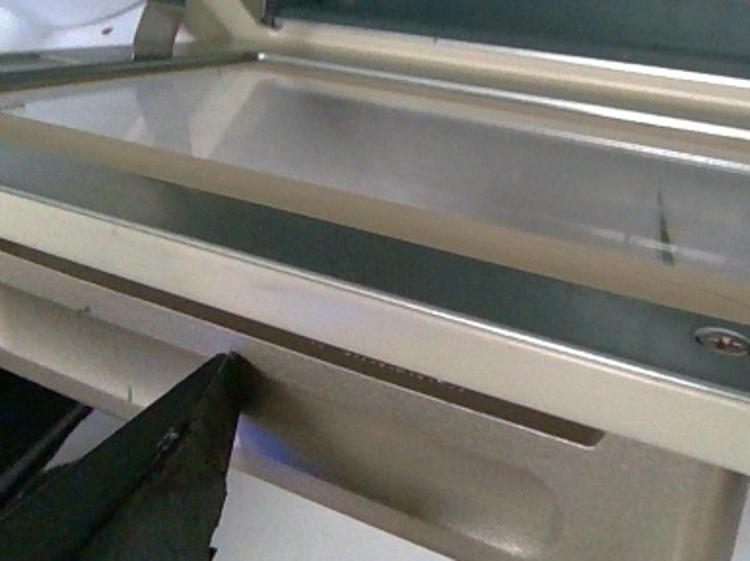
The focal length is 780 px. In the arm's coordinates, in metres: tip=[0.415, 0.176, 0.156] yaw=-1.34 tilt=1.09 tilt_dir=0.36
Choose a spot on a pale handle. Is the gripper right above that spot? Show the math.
Pale handle: at (346, 428)
Going straight down, the gripper lands at: (543, 378)
Gap right in the image: about -0.024 m
Gap up in the image: about -0.007 m
Image right, in the arm's axes = (cos(yaw), sin(yaw)) = (cos(-1.34), sin(-1.34)) = (0.229, -0.973)
Image up, in the arm's axes = (-sin(yaw), cos(yaw)) = (0.973, 0.229)
Move = gap right * image right + gap up * image up = -0.024 * (0.229, -0.973) + (-0.007) * (0.973, 0.229) = (-0.012, 0.022) m
Goal = tip + move = (0.415, 0.176) + (-0.012, 0.022) = (0.403, 0.198) m
Length of the move = sqrt((-0.012)^2 + 0.022^2) = 0.025 m
Lined up (within 0.02 m)? 0.025 >= 0.02, so no
